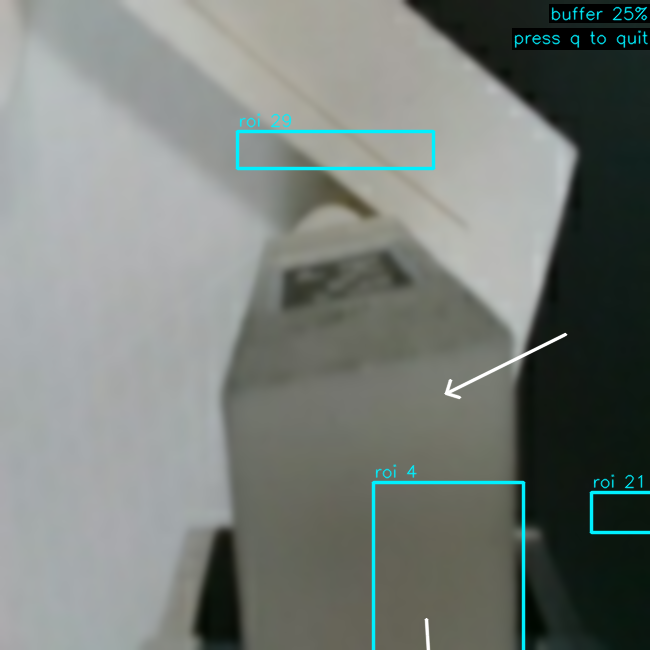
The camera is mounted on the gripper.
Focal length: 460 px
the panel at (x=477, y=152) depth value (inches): 4.4
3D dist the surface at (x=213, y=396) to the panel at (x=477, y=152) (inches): 3.5
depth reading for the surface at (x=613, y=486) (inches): 5.8
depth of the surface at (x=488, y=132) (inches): 4.4
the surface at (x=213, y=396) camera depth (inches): 5.7
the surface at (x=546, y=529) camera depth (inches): 5.9
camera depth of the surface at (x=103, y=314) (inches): 5.6
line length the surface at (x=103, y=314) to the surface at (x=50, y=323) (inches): 0.6
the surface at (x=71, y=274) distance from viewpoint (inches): 5.5
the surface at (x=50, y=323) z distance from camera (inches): 5.6
